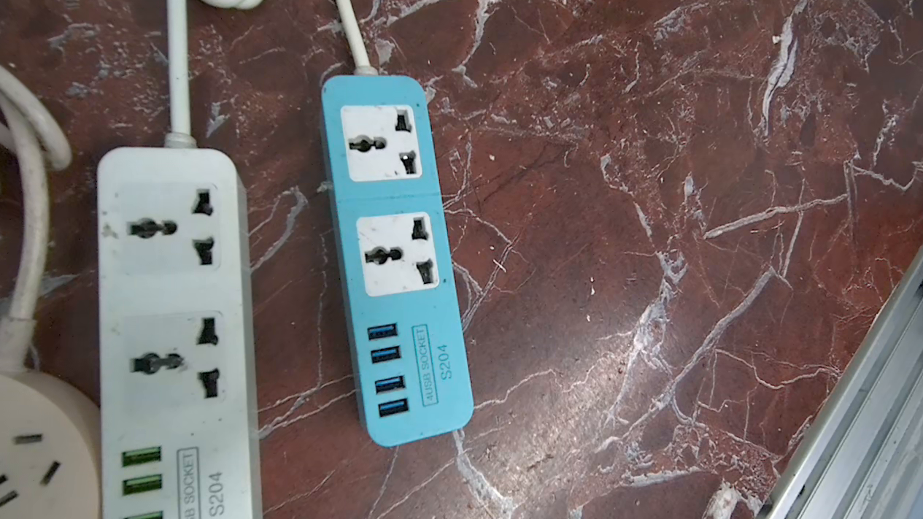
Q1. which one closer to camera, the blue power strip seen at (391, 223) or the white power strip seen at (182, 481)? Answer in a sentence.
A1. Out of the blue power strip seen at (391, 223) and the white power strip seen at (182, 481), closest to the camera is the white power strip.

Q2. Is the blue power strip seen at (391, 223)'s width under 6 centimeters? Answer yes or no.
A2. yes

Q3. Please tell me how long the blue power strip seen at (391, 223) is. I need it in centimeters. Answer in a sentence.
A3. The longest measurement of the blue power strip seen at (391, 223) is around 15.8 centimeters.

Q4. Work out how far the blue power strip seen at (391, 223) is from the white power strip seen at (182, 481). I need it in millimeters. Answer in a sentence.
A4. A string stretched from the blue power strip seen at (391, 223) to the white power strip seen at (182, 481) would measure 127 millimeters.

